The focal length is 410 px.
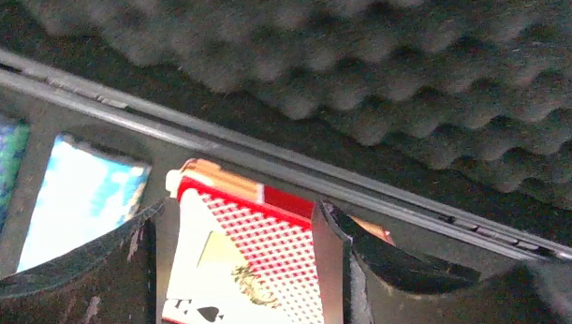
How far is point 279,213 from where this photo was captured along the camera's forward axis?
14.8 cm

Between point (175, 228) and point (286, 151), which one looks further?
point (286, 151)

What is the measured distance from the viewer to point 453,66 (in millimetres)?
144

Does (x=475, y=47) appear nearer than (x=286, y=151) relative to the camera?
Yes

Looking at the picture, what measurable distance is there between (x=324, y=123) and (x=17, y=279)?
128 mm

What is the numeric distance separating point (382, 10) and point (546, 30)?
0.05 metres

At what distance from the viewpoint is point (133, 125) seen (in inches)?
6.33

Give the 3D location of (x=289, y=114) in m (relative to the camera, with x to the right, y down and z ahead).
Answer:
(0.001, -0.019, 0.167)

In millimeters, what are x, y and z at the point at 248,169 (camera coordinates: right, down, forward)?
(-16, 3, 170)

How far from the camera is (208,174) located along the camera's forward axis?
0.14 metres

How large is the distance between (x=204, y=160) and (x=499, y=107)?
0.378 feet

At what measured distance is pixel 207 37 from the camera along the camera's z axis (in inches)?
5.85

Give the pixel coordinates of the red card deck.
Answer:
(250, 271)

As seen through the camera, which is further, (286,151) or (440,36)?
(286,151)

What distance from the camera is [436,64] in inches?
5.72

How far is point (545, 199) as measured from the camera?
7.49 inches

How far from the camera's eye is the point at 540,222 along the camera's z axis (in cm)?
18.6

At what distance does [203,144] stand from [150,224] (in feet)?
0.19
